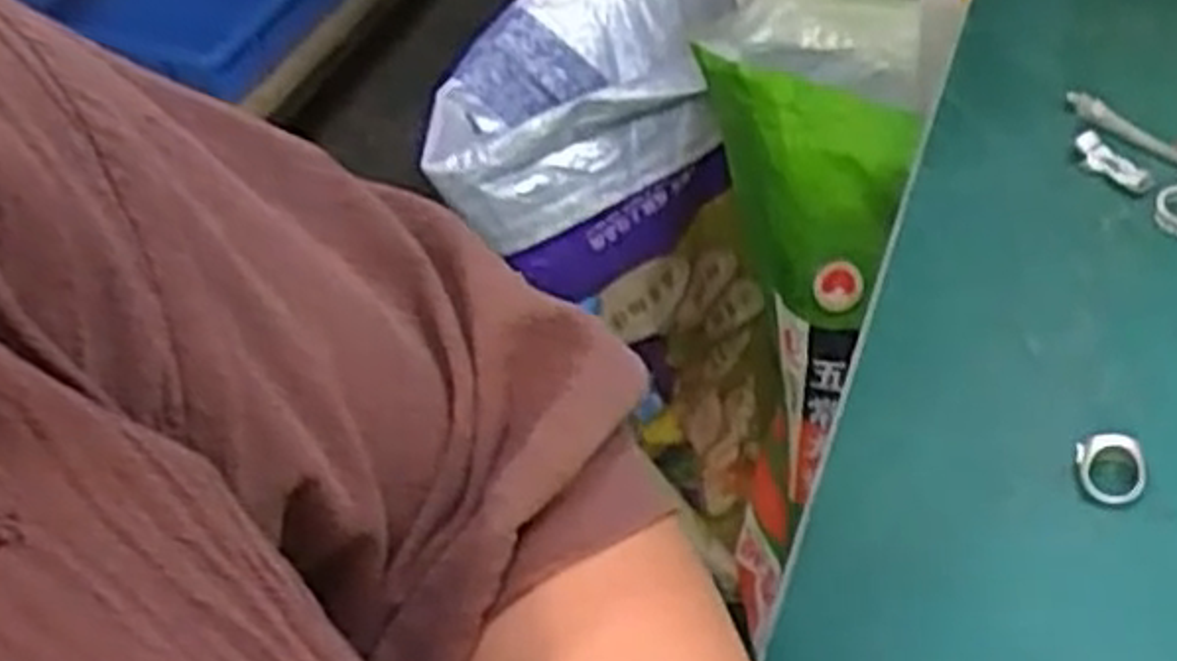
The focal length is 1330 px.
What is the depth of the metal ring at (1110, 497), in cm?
42.7
